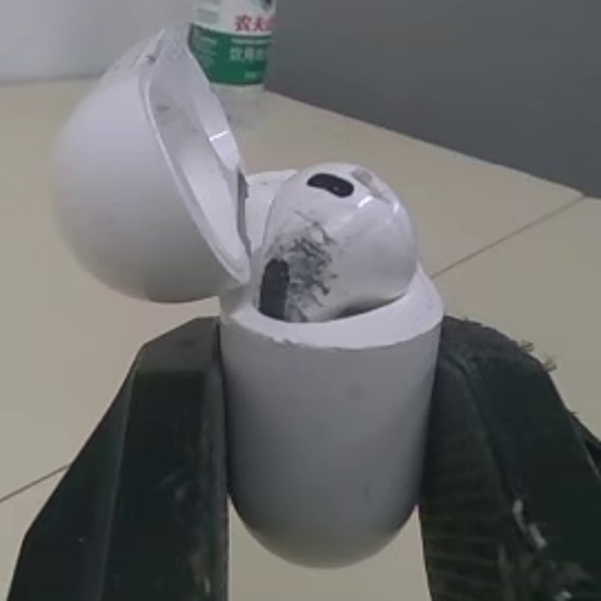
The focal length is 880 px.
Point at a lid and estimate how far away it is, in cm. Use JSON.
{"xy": [148, 183], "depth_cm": 7.1}
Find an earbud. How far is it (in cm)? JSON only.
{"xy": [337, 254], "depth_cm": 7.5}
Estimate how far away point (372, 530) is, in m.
0.08
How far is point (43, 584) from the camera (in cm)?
6.3
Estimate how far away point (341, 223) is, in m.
0.08
